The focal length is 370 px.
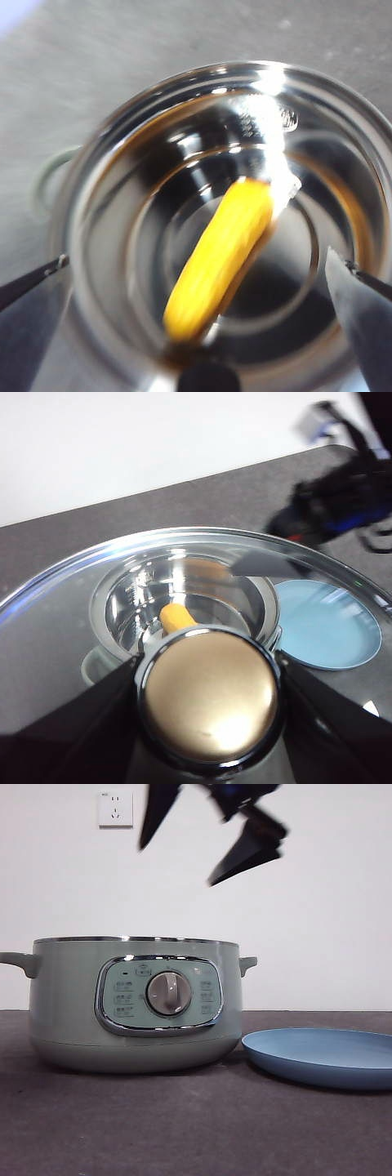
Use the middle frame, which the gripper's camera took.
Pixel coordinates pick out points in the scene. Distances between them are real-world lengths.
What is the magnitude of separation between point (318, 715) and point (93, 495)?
0.85 m

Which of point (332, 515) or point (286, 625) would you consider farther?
point (286, 625)

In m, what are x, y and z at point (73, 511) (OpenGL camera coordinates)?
(-0.275, 0.173, -0.844)

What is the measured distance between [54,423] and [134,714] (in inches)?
29.29

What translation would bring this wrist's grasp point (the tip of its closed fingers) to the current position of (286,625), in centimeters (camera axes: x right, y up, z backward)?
(14.2, -3.2, -47.6)

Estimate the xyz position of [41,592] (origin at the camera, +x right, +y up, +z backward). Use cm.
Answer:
(-8.0, -0.2, -19.7)

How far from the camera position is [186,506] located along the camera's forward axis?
0.87 meters

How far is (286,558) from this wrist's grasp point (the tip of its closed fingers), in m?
0.12

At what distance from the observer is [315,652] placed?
0.56 meters

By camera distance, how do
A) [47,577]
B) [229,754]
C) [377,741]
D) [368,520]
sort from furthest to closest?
[368,520] → [47,577] → [229,754] → [377,741]

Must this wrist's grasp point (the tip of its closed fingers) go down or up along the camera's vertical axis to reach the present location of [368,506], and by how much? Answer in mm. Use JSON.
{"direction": "up", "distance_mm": 105}

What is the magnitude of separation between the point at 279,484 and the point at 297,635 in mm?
506

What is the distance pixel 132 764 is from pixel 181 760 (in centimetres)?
2.6

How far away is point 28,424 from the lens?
69.4 centimetres

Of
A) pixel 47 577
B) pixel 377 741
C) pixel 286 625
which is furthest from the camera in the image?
pixel 286 625

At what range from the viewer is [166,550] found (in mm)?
222

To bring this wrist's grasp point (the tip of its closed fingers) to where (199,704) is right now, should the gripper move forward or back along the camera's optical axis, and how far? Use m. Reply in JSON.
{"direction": "back", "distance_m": 0.027}

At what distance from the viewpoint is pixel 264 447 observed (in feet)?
3.39

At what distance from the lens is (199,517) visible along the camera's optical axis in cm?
83.6

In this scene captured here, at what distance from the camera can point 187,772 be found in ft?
0.29

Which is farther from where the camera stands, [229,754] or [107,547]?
[107,547]

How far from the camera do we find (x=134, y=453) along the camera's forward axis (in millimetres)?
844

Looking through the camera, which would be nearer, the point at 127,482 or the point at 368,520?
the point at 368,520

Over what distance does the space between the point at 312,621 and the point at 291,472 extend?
54.1cm

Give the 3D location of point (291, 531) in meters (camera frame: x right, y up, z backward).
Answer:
(0.098, 0.058, -0.378)

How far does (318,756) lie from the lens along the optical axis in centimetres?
8.8

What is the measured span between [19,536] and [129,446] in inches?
11.95
